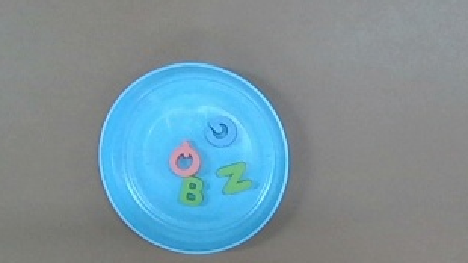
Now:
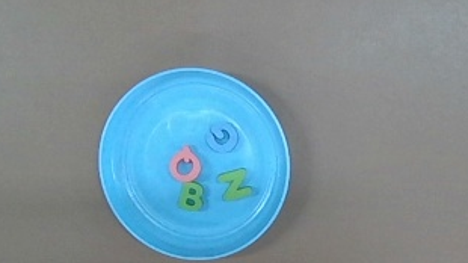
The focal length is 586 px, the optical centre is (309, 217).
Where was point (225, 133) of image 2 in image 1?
[224, 127]
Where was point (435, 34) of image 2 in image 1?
[428, 23]
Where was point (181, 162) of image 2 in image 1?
[181, 157]
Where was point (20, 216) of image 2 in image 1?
[20, 216]
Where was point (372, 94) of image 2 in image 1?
[368, 85]
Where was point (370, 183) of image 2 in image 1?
[369, 173]
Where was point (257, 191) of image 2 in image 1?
[256, 184]
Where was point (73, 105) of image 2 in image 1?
[71, 103]
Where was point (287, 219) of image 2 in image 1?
[287, 212]
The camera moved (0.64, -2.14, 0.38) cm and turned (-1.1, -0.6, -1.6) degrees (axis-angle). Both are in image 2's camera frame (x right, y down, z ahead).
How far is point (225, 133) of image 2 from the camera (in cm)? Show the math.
Same point in image 1: (224, 127)
Lens distortion: small
Corrected for the turn = (224, 127) rotated by (1.1, 0.6, 1.6) degrees = (233, 113)
Disparity in y = 113 - 133 = -20 px
Pixels from centre = 113 - 217 = -104 px
Depth = (focal length · move down - pixels from centre · move ahead) / disparity = (586 · (-2.14) - (-104) · 0.38) / (-20) = (-1254.04 - (-39.52)) / (-20) = -1214.52 / (-20) = 60.7 cm
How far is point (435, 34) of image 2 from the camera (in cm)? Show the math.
Same point in image 1: (428, 23)
Lens distortion: small
Corrected for the turn = (428, 23) rotated by (1.1, 0.6, 1.6) degrees = (441, 14)
Disparity in y = 14 - 34 = -20 px
Pixels from centre = 14 - 217 = -203 px
Depth = (focal length · move down - pixels from centre · move ahead) / disparity = (586 · (-2.14) - (-203) · 0.38) / (-20) = (-1254.04 - (-77.14)) / (-20) = -1176.9 / (-20) = 58.8 cm
